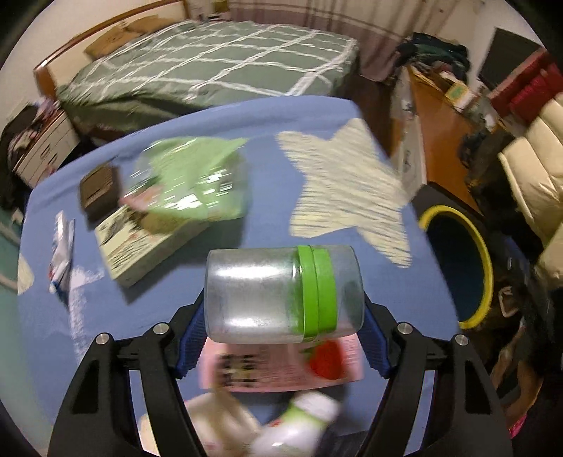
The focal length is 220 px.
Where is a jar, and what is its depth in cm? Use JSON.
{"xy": [283, 294], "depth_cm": 8.9}
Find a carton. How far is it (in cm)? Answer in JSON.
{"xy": [141, 243], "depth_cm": 17.3}
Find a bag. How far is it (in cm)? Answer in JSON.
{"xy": [197, 183], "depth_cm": 19.0}
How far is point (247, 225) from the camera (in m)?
0.225
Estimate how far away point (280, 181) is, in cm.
25.1
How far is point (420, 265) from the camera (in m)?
0.222
